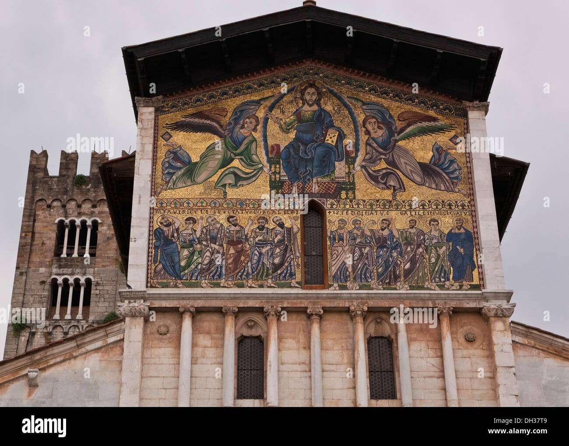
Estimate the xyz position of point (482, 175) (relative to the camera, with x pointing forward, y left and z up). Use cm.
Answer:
(2202, -444, 106)

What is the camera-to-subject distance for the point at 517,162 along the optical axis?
2291 cm

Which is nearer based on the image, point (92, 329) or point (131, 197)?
point (92, 329)

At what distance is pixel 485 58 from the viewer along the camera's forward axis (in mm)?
22375

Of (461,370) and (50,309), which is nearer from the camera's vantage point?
(461,370)

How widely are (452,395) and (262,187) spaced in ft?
20.1

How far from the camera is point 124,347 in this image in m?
19.9

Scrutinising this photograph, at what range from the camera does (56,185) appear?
61250mm

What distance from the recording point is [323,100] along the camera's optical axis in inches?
905

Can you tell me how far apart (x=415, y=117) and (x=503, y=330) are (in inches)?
218

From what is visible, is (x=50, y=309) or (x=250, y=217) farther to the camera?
(x=50, y=309)

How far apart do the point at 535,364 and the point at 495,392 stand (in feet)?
4.41

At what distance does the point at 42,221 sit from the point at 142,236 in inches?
1603

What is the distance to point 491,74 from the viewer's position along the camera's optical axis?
2277 centimetres

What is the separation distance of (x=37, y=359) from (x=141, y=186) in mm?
4360

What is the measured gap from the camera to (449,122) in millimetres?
22859

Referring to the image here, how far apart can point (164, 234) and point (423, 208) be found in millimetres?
5719

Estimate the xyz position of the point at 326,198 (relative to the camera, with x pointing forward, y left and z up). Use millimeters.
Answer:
(21594, -919, 534)

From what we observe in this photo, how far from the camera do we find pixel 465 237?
21391mm

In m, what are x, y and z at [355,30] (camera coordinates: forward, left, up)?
(22.67, -1.64, 4.45)

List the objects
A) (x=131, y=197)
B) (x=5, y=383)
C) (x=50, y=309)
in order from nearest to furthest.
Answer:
(x=5, y=383)
(x=131, y=197)
(x=50, y=309)

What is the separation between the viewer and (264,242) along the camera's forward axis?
831 inches

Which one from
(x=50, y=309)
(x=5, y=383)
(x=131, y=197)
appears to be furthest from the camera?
(x=50, y=309)
